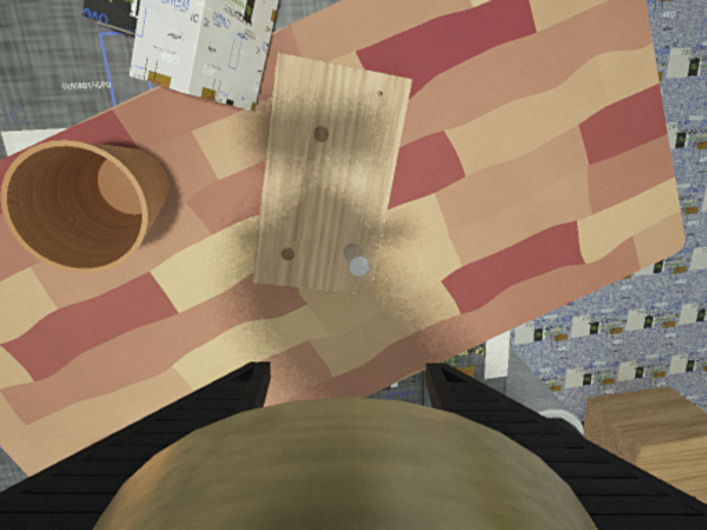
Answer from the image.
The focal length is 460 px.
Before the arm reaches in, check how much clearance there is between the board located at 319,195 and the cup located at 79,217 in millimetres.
72 mm.
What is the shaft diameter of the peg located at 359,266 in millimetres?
16 mm.
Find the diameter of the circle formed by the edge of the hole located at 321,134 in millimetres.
13 mm.
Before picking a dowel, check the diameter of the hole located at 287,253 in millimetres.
11 mm.
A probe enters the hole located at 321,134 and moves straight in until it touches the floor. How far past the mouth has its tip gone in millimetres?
6 mm.
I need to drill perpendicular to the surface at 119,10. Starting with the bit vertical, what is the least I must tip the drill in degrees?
0°.
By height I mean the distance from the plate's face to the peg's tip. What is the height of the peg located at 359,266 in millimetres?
39 mm.
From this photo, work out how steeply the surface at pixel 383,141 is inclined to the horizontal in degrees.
0°.
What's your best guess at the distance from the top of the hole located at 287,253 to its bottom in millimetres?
5 mm.
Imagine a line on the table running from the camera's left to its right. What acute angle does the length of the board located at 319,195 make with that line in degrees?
80°.
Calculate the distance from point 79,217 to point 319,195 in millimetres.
176 mm.
